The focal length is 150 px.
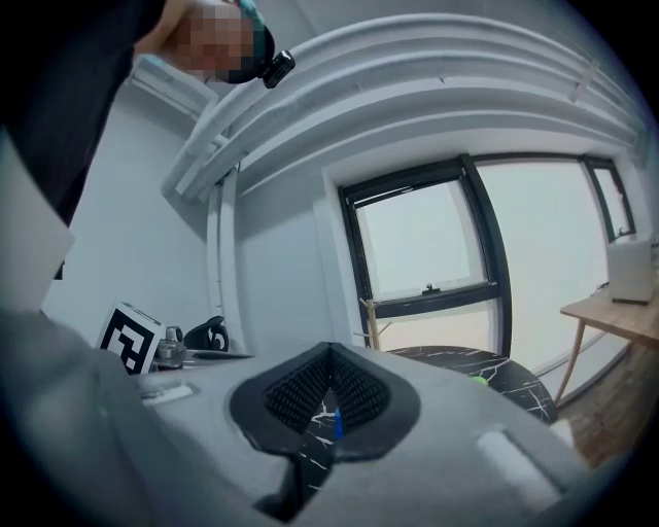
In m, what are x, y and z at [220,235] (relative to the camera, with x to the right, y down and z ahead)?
(-0.690, -0.179, 0.845)

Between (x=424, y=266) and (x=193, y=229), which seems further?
(x=193, y=229)

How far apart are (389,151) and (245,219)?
1095mm

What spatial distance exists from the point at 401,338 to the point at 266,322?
91.5 centimetres

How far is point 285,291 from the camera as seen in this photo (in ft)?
2.97

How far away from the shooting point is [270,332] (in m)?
0.94

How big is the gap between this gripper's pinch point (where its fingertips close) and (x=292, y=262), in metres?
0.82

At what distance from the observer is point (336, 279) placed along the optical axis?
0.77 meters

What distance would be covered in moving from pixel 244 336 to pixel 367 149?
150.4 centimetres

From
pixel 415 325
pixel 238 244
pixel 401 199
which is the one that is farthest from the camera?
pixel 238 244

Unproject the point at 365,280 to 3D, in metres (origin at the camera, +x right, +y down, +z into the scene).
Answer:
(0.219, 0.109, 0.993)

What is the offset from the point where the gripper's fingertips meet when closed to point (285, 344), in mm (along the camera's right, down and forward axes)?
(-279, 454, 787)

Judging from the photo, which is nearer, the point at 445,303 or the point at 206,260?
the point at 445,303

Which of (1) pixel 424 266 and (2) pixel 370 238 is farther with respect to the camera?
(2) pixel 370 238

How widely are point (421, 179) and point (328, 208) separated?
66.2 cm

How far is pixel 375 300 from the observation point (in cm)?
104.4

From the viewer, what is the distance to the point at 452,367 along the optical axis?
0.44 m

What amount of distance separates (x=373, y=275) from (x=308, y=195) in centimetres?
67.9

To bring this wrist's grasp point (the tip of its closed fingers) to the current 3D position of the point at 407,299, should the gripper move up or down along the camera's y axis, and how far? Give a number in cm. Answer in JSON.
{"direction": "down", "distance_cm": 17.2}

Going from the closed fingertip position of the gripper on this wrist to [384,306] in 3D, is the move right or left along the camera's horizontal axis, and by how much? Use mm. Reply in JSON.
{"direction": "right", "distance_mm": 348}

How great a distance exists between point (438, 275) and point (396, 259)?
294mm

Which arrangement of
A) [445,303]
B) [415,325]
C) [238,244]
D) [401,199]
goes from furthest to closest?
1. [238,244]
2. [401,199]
3. [415,325]
4. [445,303]

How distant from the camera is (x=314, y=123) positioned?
2.435 ft

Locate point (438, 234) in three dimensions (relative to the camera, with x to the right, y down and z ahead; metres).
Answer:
(0.707, -0.197, 0.904)

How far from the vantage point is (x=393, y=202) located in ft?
3.33

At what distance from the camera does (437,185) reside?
0.90 metres

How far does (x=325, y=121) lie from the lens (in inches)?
28.64
